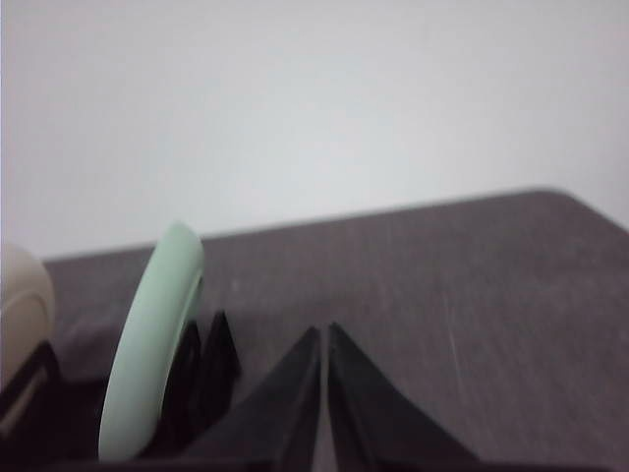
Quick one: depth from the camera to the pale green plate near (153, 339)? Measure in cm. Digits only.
28.8
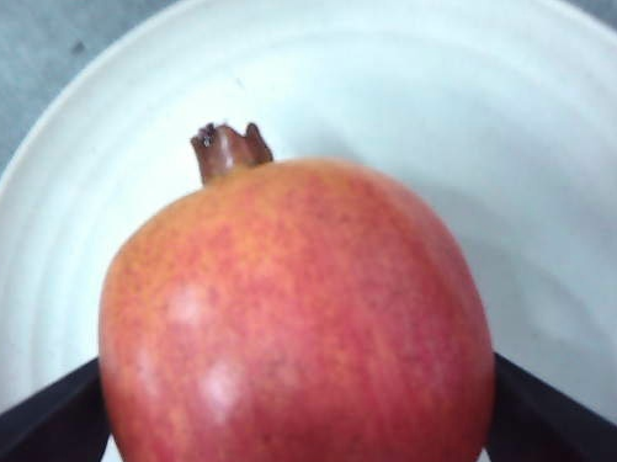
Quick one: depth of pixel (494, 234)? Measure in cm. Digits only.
15.7
